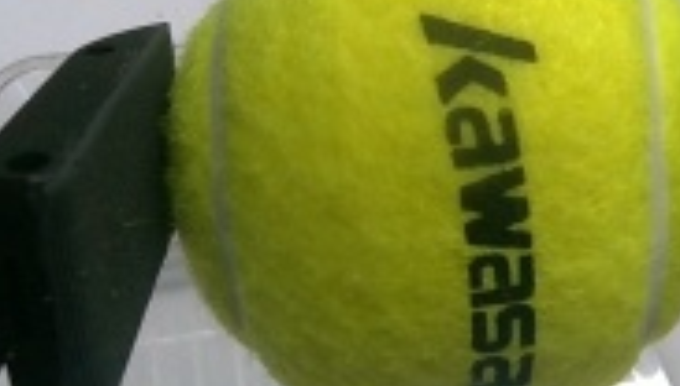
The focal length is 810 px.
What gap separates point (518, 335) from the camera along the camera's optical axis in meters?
0.068

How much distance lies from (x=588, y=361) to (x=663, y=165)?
0.019 m

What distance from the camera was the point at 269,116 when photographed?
0.067 m

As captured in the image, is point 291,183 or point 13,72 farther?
point 13,72

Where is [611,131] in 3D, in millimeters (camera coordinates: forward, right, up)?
(64, 22, 5)

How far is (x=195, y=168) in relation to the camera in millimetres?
79

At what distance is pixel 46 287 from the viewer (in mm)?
75

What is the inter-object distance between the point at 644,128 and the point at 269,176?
32mm

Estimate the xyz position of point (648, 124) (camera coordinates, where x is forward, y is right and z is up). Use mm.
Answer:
(66, 26, 6)

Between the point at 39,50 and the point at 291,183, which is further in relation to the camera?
the point at 39,50

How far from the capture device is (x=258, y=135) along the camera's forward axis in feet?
0.223

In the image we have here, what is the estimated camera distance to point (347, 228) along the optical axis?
0.215 ft

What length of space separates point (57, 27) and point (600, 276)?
0.247 metres

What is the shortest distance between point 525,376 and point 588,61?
28 mm

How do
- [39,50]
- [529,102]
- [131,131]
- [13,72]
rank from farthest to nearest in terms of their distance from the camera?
[39,50]
[13,72]
[131,131]
[529,102]

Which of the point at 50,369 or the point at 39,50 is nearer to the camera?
the point at 50,369

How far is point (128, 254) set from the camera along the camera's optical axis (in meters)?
0.086

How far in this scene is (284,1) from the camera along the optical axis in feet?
0.224

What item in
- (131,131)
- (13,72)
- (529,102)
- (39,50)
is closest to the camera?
(529,102)

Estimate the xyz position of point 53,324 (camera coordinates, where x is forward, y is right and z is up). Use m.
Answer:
(0.077, -0.026, -0.012)

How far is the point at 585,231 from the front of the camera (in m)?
0.065
